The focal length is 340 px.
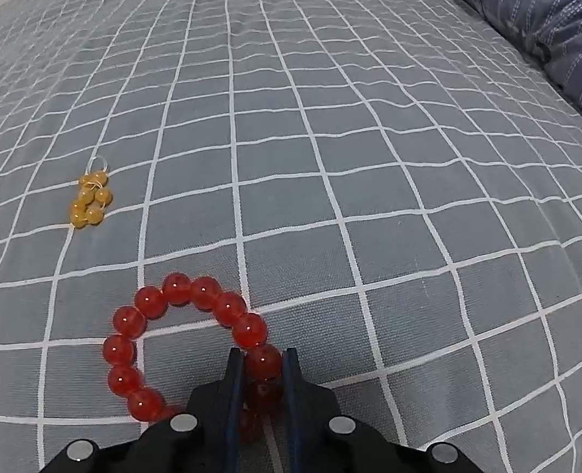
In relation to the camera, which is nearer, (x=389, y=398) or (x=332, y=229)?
(x=389, y=398)

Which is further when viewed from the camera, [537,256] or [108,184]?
[108,184]

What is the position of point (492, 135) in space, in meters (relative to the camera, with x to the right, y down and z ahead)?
(0.165, -0.087, 0.230)

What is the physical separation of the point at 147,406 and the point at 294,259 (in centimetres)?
8.8

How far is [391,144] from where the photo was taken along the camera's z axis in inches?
8.07

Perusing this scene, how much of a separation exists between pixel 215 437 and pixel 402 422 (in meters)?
0.08

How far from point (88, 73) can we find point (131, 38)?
8.8 cm

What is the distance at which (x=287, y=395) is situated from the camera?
0.287 feet

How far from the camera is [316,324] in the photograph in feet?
0.43

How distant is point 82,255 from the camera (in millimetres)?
149

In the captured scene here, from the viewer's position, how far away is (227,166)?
187mm

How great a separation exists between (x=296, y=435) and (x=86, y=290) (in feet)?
0.40

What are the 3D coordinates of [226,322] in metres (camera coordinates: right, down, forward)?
(-0.026, 0.034, 0.130)

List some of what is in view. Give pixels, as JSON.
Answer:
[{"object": "red bead bracelet", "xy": [171, 342]}]

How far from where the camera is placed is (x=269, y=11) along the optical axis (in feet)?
1.24

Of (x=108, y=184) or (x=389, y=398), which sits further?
(x=108, y=184)

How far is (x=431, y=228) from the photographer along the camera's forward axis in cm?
16.4

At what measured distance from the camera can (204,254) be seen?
150 millimetres
